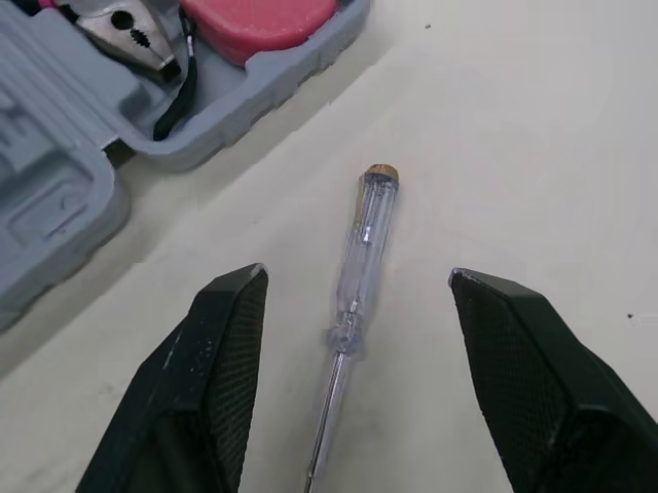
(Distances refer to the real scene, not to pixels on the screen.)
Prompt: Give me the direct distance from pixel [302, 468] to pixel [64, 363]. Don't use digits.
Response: Eight centimetres

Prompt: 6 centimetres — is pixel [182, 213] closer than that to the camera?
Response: No

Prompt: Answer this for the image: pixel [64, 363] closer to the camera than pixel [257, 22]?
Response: Yes

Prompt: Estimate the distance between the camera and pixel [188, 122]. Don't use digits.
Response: Fourteen centimetres

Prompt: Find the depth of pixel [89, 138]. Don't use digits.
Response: Fourteen centimetres

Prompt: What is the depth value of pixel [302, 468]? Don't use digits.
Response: Twelve centimetres

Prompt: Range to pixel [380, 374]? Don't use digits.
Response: Thirteen centimetres

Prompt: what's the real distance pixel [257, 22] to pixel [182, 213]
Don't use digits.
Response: Eight centimetres

